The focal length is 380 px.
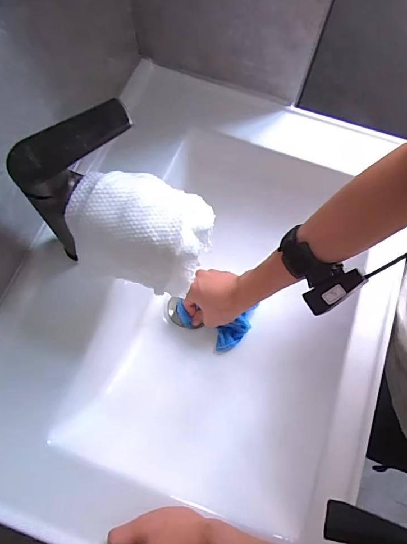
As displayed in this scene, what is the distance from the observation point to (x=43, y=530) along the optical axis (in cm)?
36.2

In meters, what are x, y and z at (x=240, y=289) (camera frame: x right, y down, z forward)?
(0.047, 0.022, 0.476)

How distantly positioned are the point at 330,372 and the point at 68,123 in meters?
0.43

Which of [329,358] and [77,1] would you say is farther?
[329,358]

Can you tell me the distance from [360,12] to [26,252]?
81.9 cm

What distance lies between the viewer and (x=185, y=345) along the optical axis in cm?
55.2

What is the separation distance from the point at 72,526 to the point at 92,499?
28 mm

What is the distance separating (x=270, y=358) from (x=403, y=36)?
796 mm

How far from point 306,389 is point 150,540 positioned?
0.27 meters

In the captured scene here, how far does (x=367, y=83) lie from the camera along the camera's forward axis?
0.95 meters

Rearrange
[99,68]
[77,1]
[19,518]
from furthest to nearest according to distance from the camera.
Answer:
[99,68] → [77,1] → [19,518]

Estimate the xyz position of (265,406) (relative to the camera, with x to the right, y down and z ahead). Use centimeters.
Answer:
(8.3, 17.9, 50.0)

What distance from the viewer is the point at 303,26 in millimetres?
468

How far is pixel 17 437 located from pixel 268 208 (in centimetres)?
43.2

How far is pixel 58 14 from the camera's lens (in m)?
0.38

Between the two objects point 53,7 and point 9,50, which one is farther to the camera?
point 53,7

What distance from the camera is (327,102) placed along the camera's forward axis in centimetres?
98.2

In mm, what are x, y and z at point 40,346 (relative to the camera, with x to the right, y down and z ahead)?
(-198, 90, 459)

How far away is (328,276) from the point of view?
425 millimetres

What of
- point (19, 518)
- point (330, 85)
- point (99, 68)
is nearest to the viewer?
point (19, 518)

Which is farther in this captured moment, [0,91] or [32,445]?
[32,445]

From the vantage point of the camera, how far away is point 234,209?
565mm

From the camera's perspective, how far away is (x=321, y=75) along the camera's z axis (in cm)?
92.0
